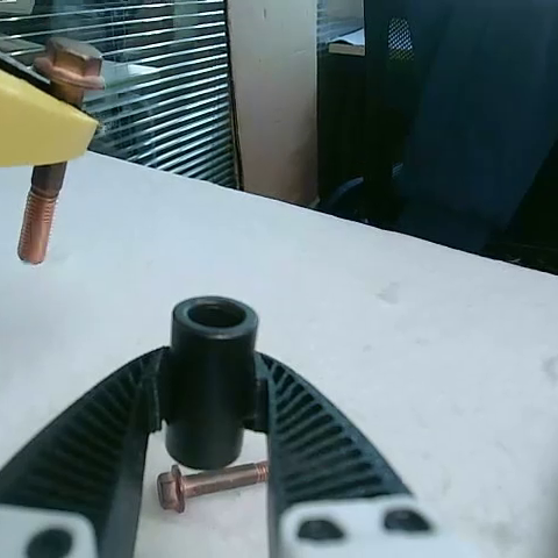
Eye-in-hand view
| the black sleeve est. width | 21 millimetres |
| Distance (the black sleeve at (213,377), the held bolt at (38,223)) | 90 millimetres |
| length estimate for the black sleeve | 43 millimetres |
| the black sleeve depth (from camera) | 119 millimetres |
